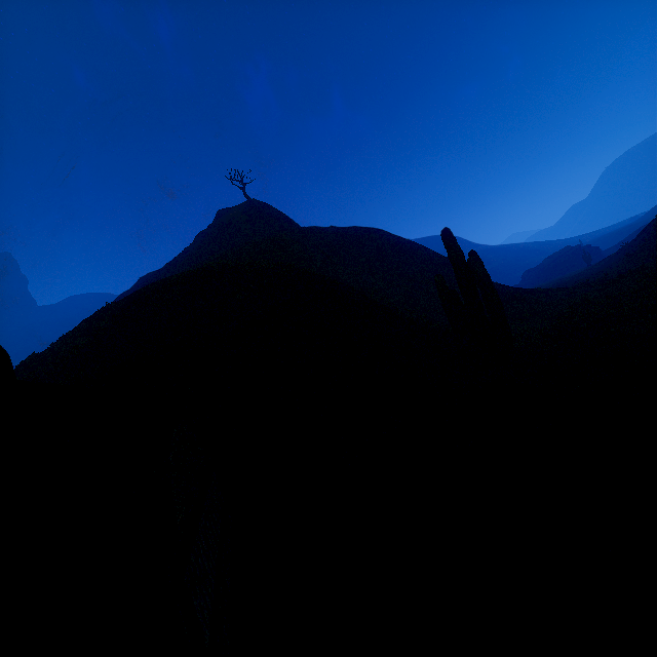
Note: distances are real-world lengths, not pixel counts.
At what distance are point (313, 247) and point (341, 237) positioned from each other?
540 cm

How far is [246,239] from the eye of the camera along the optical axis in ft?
96.3

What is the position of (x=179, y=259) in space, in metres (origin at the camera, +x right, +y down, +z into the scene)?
(-16.14, -7.49, 35.50)

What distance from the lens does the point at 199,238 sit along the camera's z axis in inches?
1495

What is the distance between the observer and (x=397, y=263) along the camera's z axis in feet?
89.0

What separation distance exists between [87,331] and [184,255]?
27385mm

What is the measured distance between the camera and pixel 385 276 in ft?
85.9

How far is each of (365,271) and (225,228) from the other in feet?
55.2

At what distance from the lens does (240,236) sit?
3033 cm

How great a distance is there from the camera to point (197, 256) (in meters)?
32.0

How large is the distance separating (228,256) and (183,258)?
60.2 ft

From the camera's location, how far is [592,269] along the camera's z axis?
1517 inches

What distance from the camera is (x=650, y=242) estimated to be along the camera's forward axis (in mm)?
25875

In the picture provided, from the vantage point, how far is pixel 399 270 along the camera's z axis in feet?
87.4

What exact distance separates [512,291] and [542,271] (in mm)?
55798

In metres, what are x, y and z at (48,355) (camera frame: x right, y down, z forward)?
(-12.00, 1.17, 14.09)

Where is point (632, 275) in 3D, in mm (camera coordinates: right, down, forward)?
(15896, -2761, 17156)
